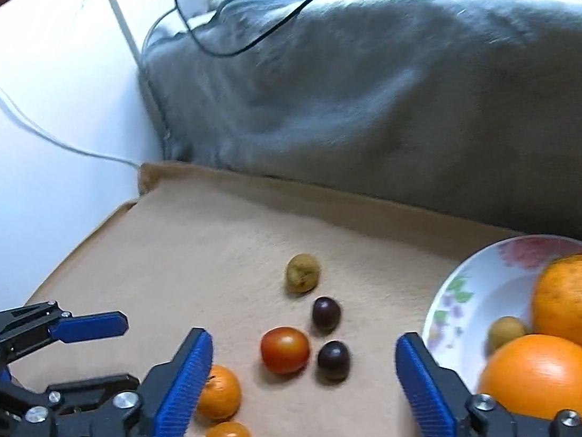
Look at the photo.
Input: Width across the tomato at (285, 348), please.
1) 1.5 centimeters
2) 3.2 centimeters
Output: 2) 3.2 centimeters
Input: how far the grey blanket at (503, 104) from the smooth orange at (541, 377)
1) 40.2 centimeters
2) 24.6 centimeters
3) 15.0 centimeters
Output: 3) 15.0 centimeters
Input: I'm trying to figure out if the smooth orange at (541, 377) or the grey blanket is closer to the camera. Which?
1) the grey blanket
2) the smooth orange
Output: 2) the smooth orange
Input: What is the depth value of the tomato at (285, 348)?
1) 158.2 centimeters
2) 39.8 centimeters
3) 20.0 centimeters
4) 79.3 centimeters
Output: 3) 20.0 centimeters
